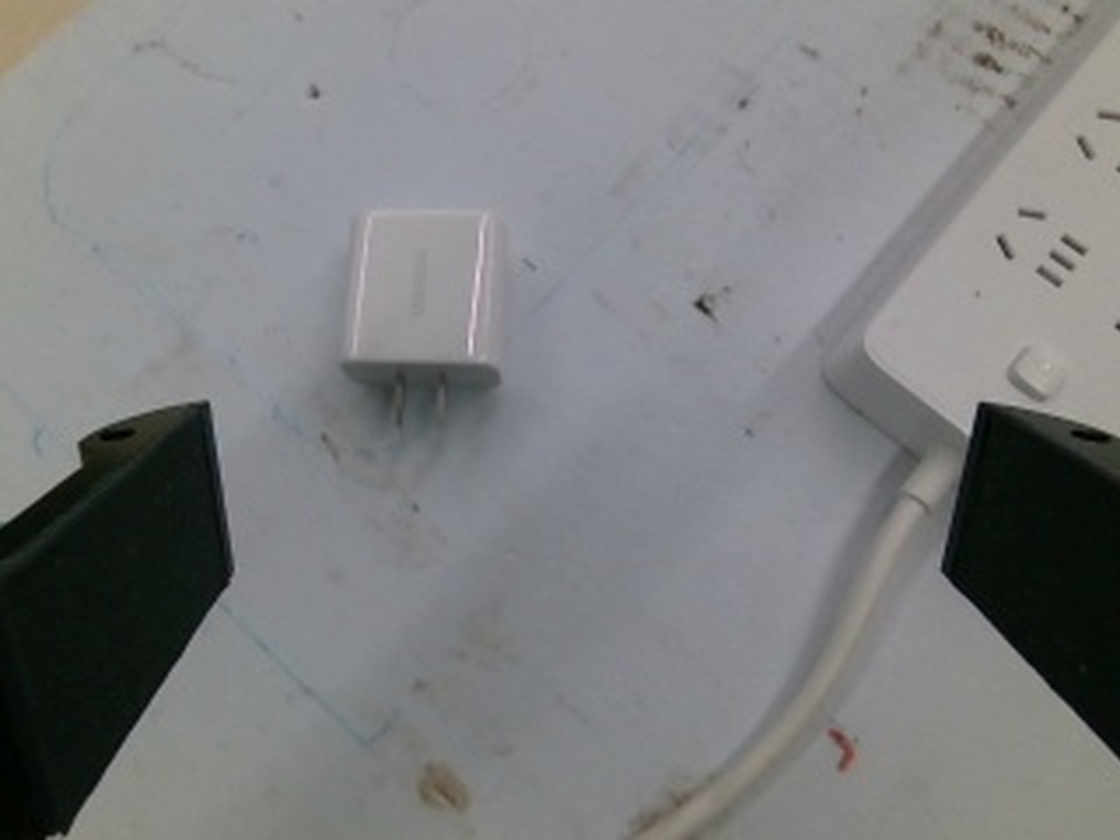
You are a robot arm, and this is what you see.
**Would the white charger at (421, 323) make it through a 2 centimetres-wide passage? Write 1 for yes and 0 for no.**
0

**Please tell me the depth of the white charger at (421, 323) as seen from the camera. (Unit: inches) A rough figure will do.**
9 inches

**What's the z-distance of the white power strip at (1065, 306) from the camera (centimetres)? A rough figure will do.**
21 centimetres

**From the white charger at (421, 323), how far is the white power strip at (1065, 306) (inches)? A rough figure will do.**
7 inches

